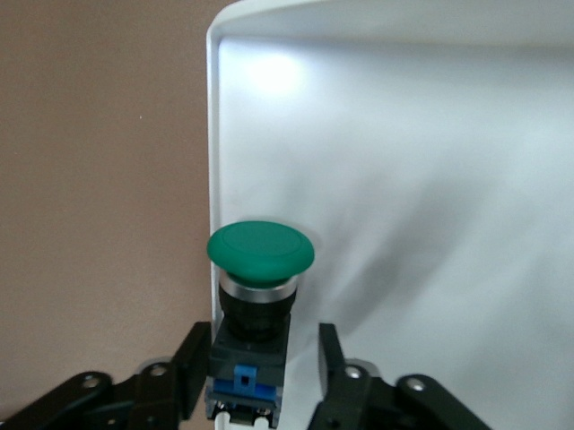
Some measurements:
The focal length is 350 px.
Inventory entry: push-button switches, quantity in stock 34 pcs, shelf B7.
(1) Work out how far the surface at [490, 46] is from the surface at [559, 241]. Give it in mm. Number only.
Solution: 118
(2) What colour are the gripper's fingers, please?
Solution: Black
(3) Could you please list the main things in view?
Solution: A push button, a tray and gripper fingers
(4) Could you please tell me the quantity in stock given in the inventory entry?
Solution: 34 pcs
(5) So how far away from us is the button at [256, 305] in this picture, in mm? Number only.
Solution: 148
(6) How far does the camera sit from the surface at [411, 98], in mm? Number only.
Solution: 185
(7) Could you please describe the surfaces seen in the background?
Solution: There is a white tray with a raised rim on a plain brown surface.
